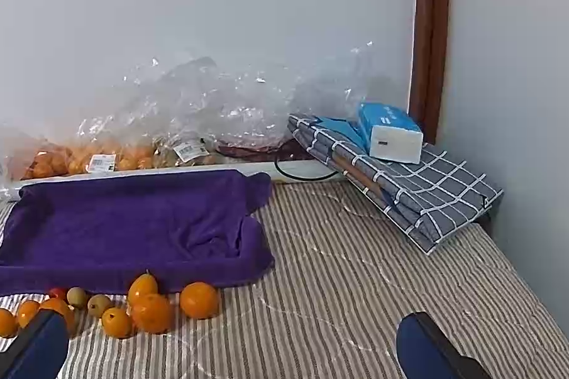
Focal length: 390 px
Find the true width of the round orange seen at (149, 312).
Answer: 4.2 cm
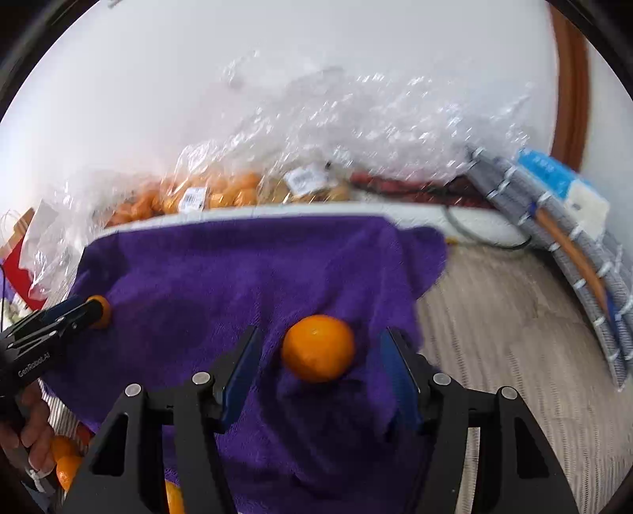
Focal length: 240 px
Find the true width of the yellow fruit seen at (317, 348).
Answer: 3.9 cm
